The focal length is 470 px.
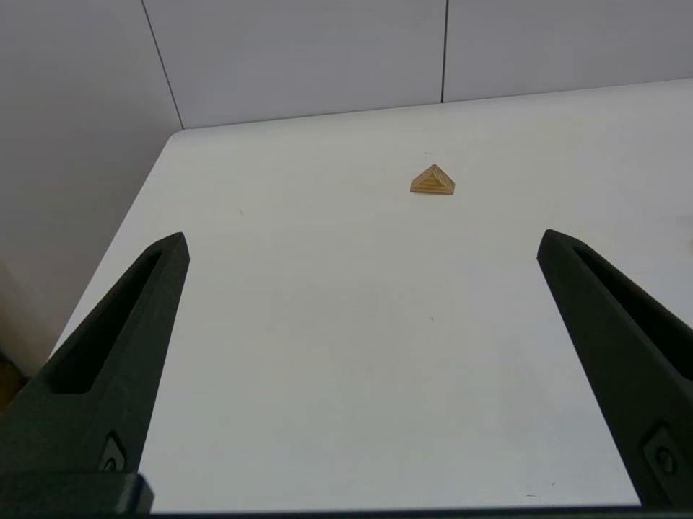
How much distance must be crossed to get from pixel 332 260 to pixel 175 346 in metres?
0.161

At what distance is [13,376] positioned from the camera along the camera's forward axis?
118.8 cm

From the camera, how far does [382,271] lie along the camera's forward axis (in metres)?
0.432

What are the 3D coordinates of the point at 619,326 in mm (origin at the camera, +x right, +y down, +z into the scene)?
(53, 13, 90)

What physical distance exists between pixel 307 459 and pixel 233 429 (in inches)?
2.29

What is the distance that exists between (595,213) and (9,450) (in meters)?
0.515

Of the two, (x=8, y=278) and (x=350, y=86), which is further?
(x=8, y=278)

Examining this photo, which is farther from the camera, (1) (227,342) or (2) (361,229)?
(2) (361,229)

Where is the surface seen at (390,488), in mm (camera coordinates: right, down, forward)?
(27, 140, 281)

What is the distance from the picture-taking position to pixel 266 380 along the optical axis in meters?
0.348

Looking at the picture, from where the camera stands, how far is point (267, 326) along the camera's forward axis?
0.390m

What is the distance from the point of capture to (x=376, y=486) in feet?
0.927

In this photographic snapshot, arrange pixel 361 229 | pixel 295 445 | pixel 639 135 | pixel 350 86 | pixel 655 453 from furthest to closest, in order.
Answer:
pixel 350 86 > pixel 639 135 > pixel 361 229 > pixel 295 445 > pixel 655 453

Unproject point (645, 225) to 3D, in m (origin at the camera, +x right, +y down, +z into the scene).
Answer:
(0.290, -0.033, 0.455)

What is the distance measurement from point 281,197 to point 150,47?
31.2cm

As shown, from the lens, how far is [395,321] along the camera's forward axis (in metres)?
0.384

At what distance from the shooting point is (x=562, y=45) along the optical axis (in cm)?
66.8

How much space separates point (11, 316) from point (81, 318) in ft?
2.760

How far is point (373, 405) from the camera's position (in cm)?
32.5

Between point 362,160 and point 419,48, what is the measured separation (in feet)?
0.652

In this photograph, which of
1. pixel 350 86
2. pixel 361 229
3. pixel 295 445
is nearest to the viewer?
pixel 295 445

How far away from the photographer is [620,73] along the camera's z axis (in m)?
0.698
